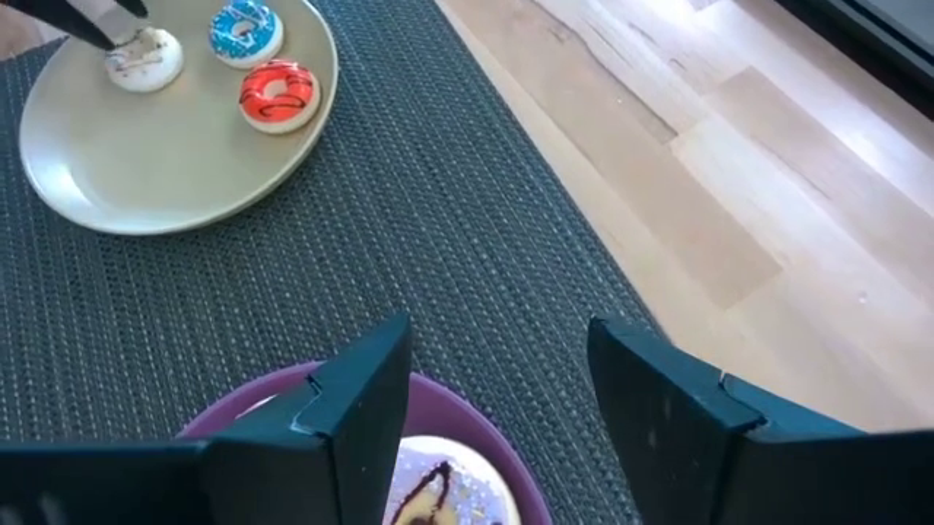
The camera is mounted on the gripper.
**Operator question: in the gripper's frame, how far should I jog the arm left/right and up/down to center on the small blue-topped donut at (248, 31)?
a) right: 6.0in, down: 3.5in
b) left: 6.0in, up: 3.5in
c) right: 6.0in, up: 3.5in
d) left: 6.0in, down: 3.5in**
b

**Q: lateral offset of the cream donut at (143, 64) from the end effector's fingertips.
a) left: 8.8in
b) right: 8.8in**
a

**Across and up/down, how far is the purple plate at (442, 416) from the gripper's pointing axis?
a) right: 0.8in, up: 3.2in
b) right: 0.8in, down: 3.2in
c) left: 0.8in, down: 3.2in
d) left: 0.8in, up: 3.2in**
c

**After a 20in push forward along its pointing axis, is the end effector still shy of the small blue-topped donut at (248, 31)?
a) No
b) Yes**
a

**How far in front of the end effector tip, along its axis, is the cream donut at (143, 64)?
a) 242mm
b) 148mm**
a

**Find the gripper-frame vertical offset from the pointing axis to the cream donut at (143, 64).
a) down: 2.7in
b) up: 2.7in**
b

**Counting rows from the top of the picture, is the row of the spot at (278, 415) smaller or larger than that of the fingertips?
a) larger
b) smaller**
a

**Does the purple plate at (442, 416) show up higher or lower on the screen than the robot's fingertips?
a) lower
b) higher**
a

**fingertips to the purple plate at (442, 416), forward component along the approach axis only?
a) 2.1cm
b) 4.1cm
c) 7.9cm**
c

